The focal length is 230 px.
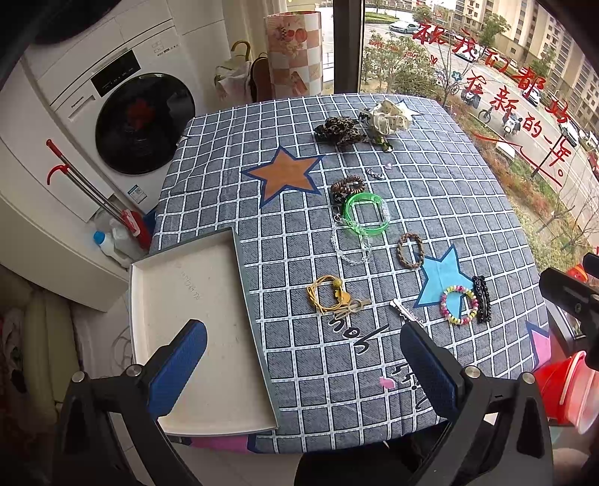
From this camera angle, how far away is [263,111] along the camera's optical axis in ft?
1.737

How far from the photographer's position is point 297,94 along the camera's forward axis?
0.675 metres

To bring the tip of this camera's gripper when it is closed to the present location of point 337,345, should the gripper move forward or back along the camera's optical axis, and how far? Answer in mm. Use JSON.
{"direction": "forward", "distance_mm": 165}

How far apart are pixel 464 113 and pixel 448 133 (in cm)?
157.9

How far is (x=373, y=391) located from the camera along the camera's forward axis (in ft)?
0.867

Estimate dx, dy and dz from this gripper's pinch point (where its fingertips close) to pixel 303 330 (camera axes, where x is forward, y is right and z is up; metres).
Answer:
(0.177, 0.002, -0.069)

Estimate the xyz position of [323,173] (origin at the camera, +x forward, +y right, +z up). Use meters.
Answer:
(0.415, 0.040, 0.154)

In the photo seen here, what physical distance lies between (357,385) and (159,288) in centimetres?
35.1

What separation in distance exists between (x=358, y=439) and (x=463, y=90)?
98.55 inches

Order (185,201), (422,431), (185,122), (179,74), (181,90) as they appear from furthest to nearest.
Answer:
(185,122) → (181,90) → (179,74) → (185,201) → (422,431)

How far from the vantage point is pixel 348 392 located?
0.267m

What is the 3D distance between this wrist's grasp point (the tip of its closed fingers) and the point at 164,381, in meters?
0.083

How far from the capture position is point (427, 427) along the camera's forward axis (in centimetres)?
23.1

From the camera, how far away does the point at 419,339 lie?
0.090m

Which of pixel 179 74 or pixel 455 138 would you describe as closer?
pixel 455 138

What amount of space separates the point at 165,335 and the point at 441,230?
500 millimetres

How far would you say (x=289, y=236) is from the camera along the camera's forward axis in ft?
1.203

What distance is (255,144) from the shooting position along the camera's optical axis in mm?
466

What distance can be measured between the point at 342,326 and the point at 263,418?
17.4 cm

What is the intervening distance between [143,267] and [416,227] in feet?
1.609

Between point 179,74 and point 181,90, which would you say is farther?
point 181,90

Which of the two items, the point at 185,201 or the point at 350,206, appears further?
the point at 185,201

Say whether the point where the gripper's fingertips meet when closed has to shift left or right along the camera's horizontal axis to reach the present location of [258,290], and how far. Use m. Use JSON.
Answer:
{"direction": "left", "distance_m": 0.064}

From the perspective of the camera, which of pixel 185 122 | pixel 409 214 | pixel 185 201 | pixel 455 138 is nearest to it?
pixel 409 214

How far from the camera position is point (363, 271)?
334 millimetres

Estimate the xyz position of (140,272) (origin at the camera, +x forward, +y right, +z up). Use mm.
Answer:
(352, -300, -31)

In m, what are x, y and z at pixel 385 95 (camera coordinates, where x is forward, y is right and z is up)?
(0.535, 0.248, 0.476)
